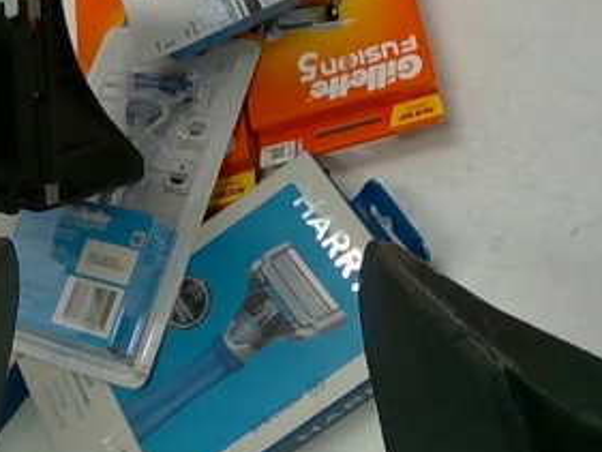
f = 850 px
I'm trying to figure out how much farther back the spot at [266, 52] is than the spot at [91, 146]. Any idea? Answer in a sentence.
Measured from the camera, the spot at [266, 52] sits behind the spot at [91, 146] by 6.3 centimeters.
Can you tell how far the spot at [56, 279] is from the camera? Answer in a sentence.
The spot at [56, 279] has a depth from the camera of 41.8 centimeters.
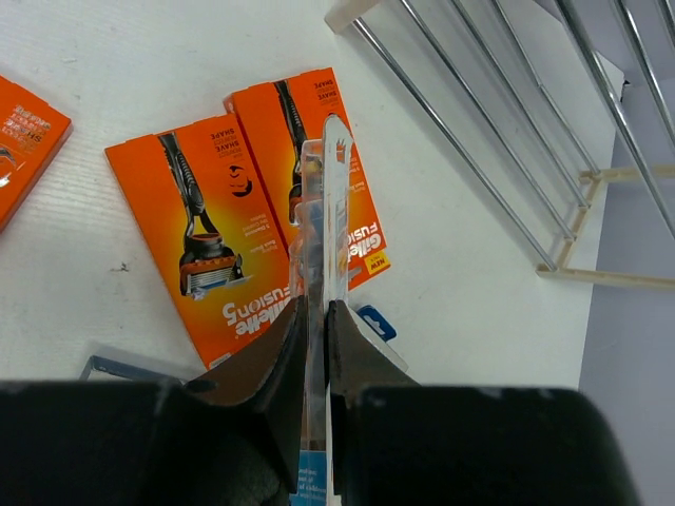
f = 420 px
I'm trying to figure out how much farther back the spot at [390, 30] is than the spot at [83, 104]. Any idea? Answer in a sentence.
Measured from the camera, the spot at [390, 30] sits behind the spot at [83, 104] by 13.3 centimeters.
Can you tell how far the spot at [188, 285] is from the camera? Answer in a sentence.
The spot at [188, 285] has a depth from the camera of 31.5 centimeters.
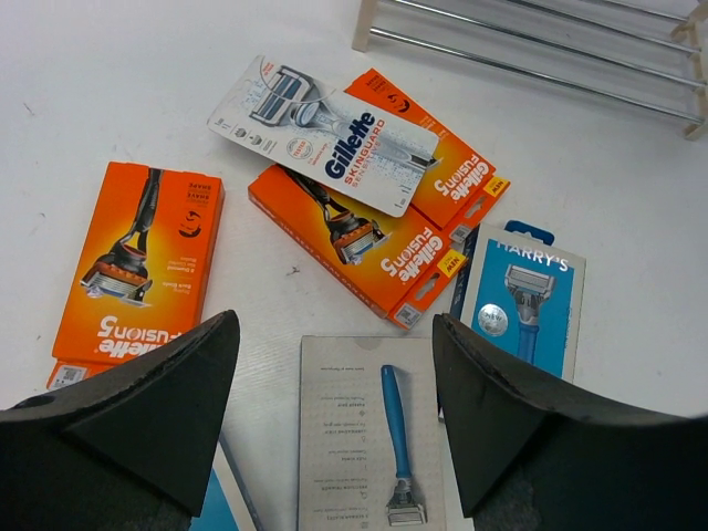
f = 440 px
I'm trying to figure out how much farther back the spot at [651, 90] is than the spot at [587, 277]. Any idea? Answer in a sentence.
Measured from the camera, the spot at [651, 90] sits behind the spot at [587, 277] by 11.1 centimeters.
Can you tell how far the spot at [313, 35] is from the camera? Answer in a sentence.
The spot at [313, 35] has a depth from the camera of 50.5 centimeters.
